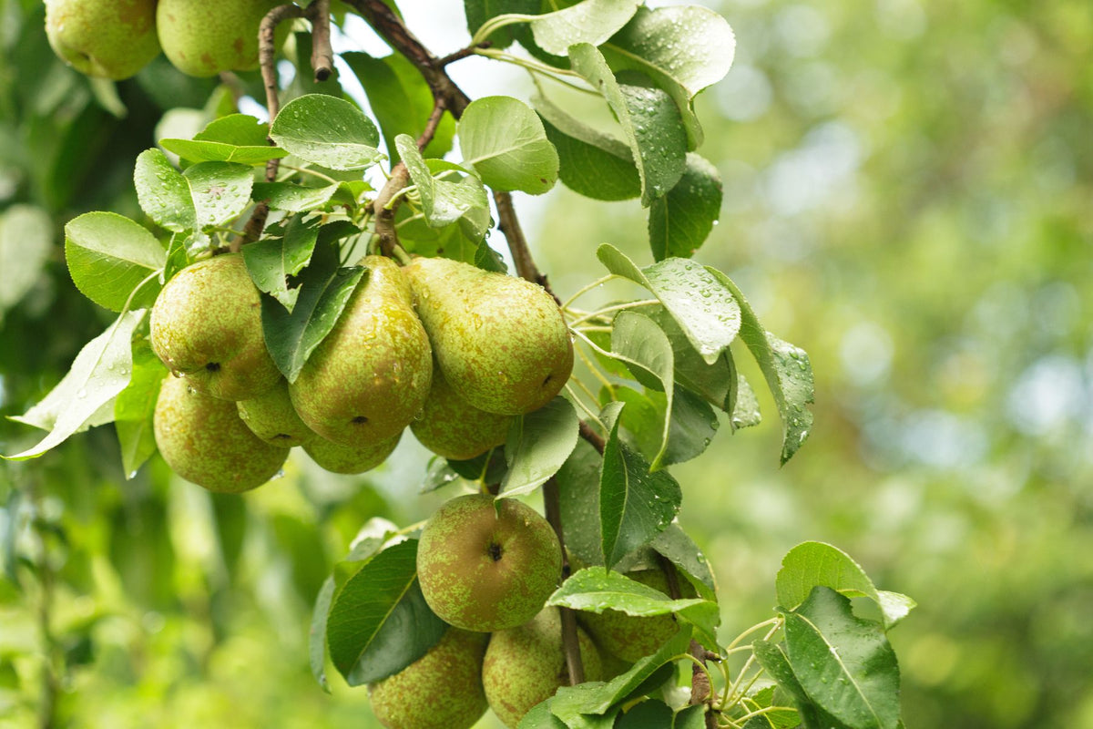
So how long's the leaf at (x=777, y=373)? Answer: 88 mm
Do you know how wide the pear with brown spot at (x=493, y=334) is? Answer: 60 mm
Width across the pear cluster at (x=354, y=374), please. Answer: 186 mm
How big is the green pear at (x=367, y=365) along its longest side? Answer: 81 mm
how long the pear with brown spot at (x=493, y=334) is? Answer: 88 mm
